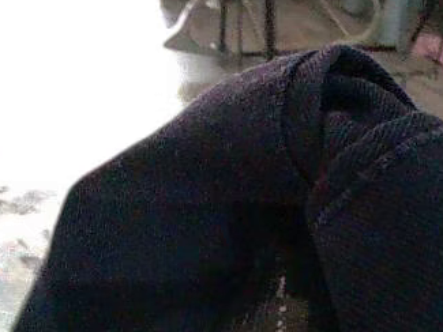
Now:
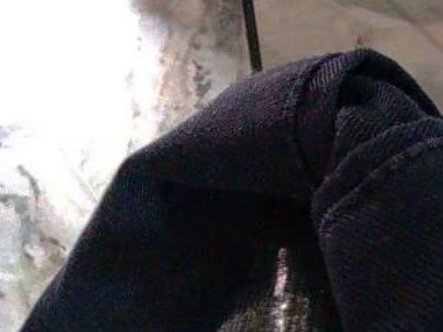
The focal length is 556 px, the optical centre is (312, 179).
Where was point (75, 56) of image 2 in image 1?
[117, 134]
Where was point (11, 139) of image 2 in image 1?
[44, 204]
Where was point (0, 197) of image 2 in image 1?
[22, 258]
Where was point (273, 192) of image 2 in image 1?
on the gripper
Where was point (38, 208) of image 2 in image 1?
hidden
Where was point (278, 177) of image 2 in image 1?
on the gripper
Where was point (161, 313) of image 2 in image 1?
on the gripper
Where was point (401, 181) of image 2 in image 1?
on the gripper
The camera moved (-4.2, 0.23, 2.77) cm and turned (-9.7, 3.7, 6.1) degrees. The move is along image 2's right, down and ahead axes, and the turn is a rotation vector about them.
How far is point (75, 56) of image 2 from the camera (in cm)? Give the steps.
Match in image 1: (117, 134)
Lens distortion: small
Without the rotation = (117, 134) rotated by (9.7, -3.7, -6.1) degrees = (61, 59)
Shift in x = 61 − 75 = -14 px
Pixels from centre = 61 − 312 = -251 px
Depth = (focal length × move right − pixels from centre × move ahead) ÷ shift = (556 × (-4.2) − (-251) × 2.77) ÷ (-14) = (-2335.2 − (-695.27)) ÷ (-14) = -1639.93 ÷ (-14) = 117.1 cm
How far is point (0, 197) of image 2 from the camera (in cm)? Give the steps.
Match in image 1: (22, 258)
Lens distortion: small
Without the rotation = (22, 258) rotated by (9.7, -3.7, -6.1) degrees = (-15, 198)
Shift in x = -15 − 0 = -15 px
Pixels from centre = -15 − 312 = -327 px
Depth = (focal length × move right − pixels from centre × move ahead) ÷ shift = (556 × (-4.2) − (-327) × 2.77) ÷ (-15) = (-2335.2 − (-905.79)) ÷ (-15) = -1429.41 ÷ (-15) = 95.3 cm
